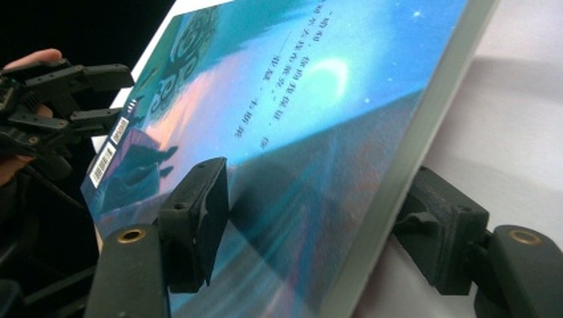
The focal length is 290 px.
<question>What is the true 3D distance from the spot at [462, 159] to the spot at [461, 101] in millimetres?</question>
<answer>26mm</answer>
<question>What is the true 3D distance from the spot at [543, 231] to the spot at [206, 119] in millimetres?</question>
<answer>143mm</answer>
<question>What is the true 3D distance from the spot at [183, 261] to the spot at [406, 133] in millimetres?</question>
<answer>68mm</answer>
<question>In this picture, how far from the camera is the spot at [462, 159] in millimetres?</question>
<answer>109mm</answer>
